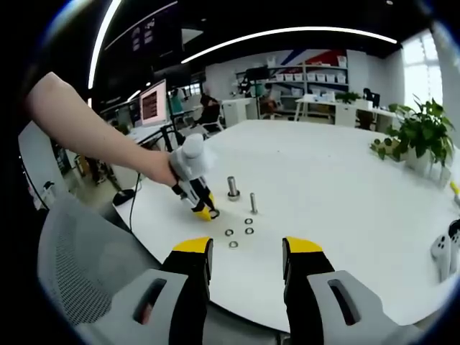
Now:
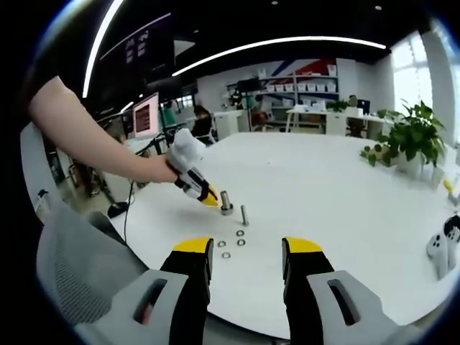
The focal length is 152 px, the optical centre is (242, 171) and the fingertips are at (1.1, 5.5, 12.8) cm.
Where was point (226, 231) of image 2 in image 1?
[233, 218]
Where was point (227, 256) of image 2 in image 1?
[234, 245]
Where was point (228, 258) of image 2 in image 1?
[235, 247]
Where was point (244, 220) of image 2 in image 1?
[253, 208]
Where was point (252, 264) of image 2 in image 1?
[259, 255]
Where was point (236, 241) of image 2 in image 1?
[244, 230]
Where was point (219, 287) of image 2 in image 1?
[224, 277]
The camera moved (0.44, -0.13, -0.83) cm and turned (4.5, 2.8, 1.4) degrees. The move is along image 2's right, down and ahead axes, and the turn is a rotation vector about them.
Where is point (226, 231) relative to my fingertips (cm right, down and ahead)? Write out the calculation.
Same point in image 1: (233, 218)
Lens distortion: small
With the camera's turn undone = (233, 218) rotated by (-4.5, -2.8, -1.4) degrees = (226, 232)
Parallax in y = 232 − 231 = 1 px, too small to triangulate
Depth by eye ≈ 35.1 cm
Right of the camera ≈ -4.1 cm
Down from the camera ≈ 14.7 cm
From the fingertips = (right, down, depth) − fingertips = (-4.1, 14.7, 35.1) − (1.1, 5.5, 12.8) = (-5.2, 9.2, 22.3) cm
Would the fingertips close on that exact spot? no
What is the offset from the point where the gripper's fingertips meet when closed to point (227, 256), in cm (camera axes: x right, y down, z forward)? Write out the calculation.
Same point in image 1: (234, 245)
Lens distortion: too large to triangulate
Depth by eye ≈ 28.5 cm
Right of the camera ≈ -3.2 cm
Down from the camera ≈ 18.0 cm
From the fingertips = (right, down, depth) − fingertips = (-3.2, 18.0, 28.5) − (1.1, 5.5, 12.8) = (-4.3, 12.5, 15.7) cm
Would the fingertips close on that exact spot? no
